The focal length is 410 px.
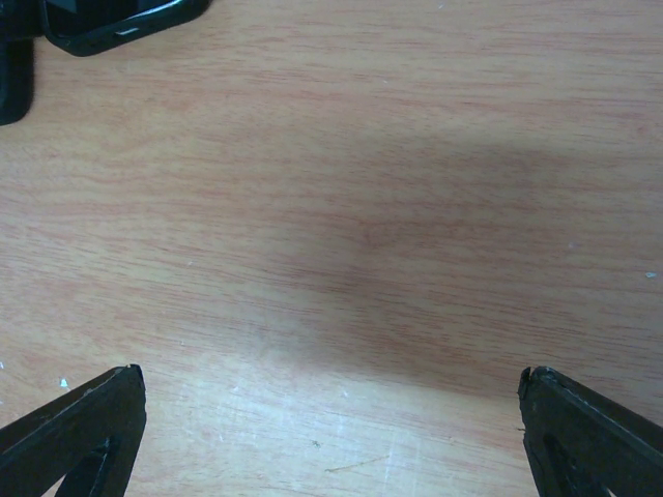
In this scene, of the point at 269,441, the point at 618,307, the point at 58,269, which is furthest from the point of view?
the point at 58,269

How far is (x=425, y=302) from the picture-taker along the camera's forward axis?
0.140 meters

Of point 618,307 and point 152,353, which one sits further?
point 152,353

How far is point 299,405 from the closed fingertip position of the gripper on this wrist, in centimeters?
6.0

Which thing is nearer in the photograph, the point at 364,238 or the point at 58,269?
the point at 364,238

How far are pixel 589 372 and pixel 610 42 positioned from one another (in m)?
0.106

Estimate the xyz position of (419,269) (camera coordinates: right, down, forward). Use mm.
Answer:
(31, 8, 141)

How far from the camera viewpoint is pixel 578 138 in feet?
0.430

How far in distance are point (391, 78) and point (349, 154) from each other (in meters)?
0.031

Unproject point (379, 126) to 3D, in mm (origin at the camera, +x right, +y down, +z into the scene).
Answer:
(18, -43, 146)

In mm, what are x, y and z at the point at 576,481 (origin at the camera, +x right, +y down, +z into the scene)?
(48, 46, 78)

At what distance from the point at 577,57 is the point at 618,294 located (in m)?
0.078

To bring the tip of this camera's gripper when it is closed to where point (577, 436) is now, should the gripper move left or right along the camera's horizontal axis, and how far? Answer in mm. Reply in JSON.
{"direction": "right", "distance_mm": 44}

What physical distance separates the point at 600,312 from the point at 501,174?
2.11 inches

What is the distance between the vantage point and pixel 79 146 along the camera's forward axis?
0.574 feet

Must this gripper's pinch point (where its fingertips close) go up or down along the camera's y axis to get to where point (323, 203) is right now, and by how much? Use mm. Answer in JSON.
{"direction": "up", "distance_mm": 49}

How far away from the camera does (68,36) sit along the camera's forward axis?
166 mm

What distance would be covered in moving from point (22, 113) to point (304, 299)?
154 millimetres

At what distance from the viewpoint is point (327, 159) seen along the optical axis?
15.0 centimetres

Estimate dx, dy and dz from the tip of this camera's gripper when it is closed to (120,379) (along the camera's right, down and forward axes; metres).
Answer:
(-0.045, -0.006, -0.010)

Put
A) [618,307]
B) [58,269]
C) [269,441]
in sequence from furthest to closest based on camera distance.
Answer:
[58,269]
[269,441]
[618,307]

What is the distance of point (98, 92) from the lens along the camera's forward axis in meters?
0.174

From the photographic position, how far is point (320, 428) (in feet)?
0.482

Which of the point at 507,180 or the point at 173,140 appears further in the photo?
the point at 173,140

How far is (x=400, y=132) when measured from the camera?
14.4 cm

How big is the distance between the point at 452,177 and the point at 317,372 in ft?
0.275

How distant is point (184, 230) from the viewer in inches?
6.38
